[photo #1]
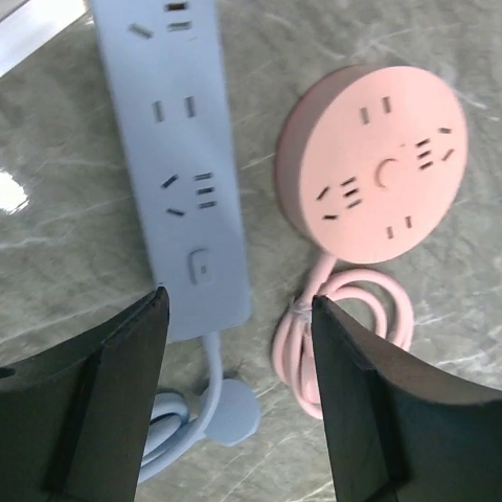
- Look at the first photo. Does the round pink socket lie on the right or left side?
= right
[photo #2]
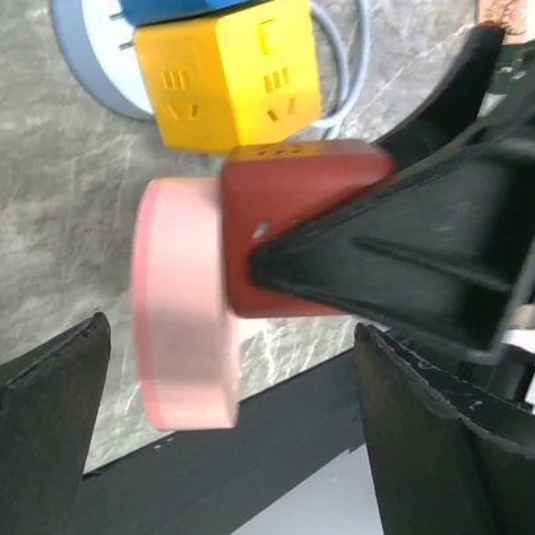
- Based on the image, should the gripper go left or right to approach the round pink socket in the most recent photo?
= left
